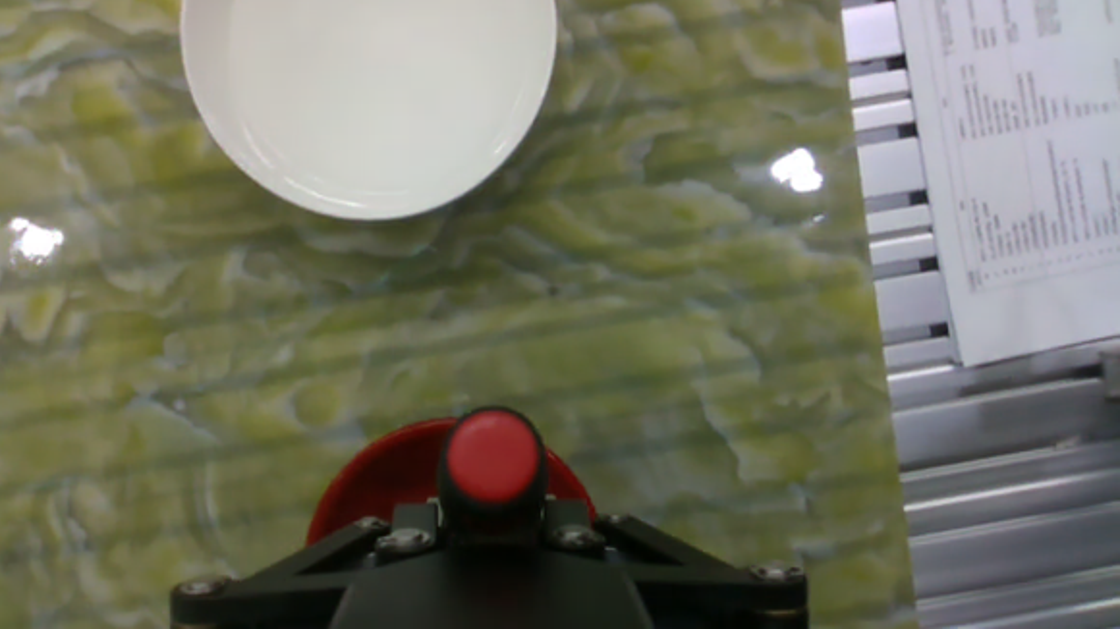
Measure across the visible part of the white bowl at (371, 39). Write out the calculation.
Physical size ≈ 17.7 cm
Edges: (188, 77), (549, 77)
Size in the image = 549 - 188 = 361 px
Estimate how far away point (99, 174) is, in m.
0.51
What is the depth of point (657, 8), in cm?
50.8
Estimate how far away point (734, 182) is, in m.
0.52
